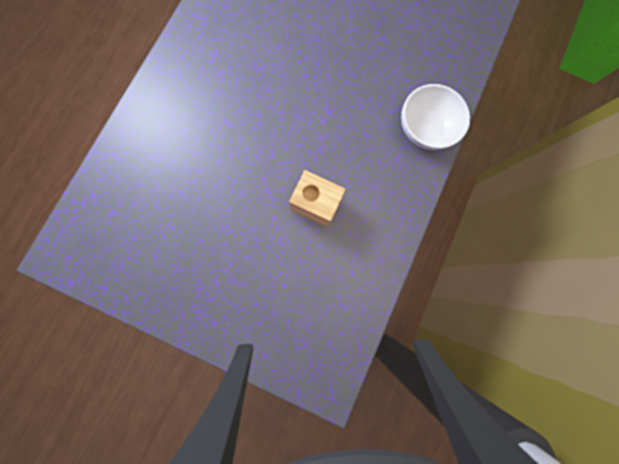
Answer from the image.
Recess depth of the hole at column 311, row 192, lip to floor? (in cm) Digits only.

2.3

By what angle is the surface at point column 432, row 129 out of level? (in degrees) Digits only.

0

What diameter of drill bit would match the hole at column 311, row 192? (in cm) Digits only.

2.5

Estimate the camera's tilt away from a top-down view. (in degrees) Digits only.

8

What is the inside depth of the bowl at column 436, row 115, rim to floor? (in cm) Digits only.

3.5

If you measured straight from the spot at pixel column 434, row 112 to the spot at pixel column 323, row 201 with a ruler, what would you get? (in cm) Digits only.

25.5

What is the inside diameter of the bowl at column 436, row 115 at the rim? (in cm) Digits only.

9.8

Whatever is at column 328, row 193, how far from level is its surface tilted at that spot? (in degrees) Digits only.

0

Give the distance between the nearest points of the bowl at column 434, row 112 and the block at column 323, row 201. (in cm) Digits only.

13.8

